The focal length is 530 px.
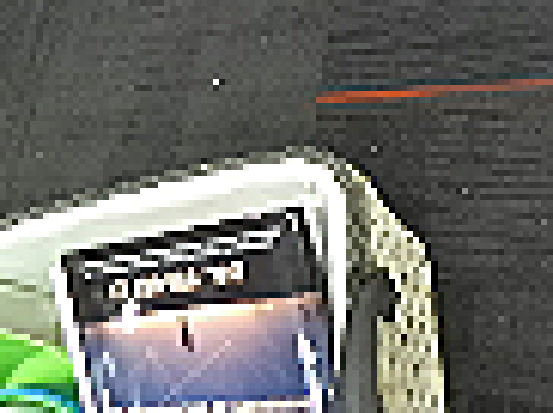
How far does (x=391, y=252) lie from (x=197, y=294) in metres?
0.125

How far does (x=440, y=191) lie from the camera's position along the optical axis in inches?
17.25

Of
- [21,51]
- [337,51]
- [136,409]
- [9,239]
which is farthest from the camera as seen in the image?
[21,51]

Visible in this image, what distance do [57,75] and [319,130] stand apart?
1.311ft

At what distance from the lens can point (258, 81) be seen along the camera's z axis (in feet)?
1.836

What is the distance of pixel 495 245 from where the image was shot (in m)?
0.406

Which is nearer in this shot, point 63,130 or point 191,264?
point 191,264

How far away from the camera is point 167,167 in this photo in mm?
576

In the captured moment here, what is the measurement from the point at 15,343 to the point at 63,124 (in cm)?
35.6

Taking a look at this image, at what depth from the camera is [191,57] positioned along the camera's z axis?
0.612 m

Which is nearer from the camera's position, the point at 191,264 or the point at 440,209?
the point at 191,264

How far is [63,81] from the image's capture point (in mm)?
698

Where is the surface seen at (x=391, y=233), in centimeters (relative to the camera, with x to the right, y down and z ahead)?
(7.4, 1.8, 33.9)

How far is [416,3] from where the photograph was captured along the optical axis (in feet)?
1.657

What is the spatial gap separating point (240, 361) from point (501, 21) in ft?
1.223

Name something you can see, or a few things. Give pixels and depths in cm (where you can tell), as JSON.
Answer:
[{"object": "dark blue box", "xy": [203, 361], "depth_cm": 28.8}, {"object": "basket", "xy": [398, 318]}]

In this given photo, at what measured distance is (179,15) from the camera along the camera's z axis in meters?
0.644

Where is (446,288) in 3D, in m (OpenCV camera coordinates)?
(0.133, 0.064, 0.412)
